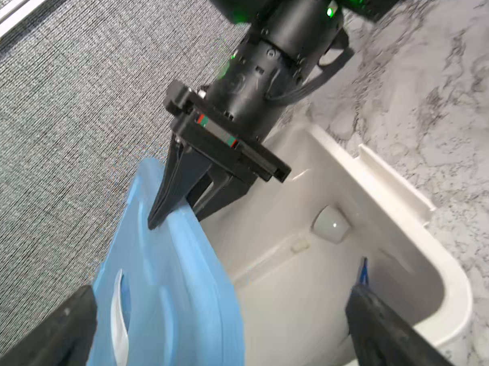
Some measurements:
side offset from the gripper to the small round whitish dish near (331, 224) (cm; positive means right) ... 17.6
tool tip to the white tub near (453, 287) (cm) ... 16.8
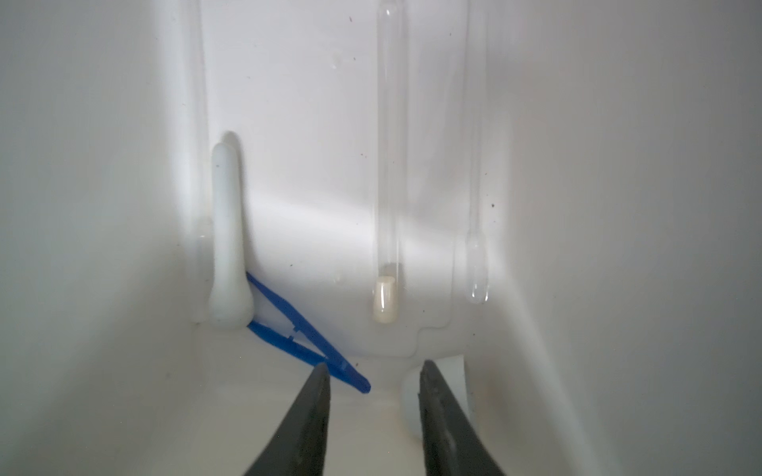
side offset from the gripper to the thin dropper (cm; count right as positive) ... 6.6
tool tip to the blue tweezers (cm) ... 9.1
